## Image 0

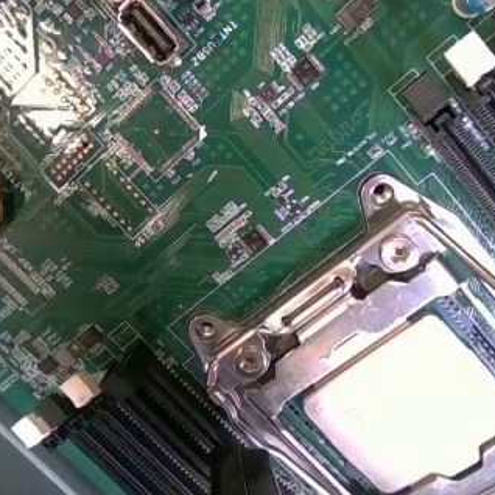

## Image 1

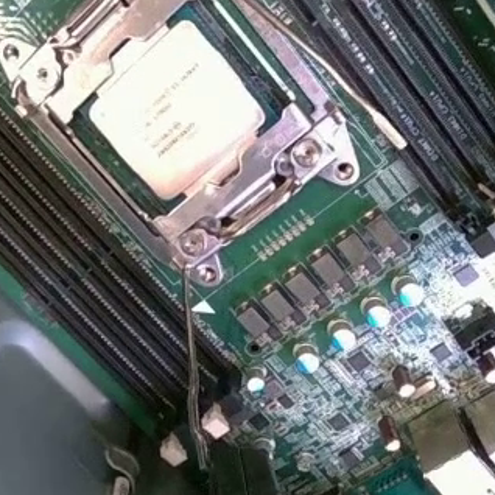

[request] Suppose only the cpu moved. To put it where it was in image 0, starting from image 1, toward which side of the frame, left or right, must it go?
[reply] Right
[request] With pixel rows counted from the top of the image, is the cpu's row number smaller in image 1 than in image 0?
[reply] Yes
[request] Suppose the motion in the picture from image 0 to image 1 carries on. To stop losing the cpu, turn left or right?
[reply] Left
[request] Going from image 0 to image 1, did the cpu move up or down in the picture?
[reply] Up
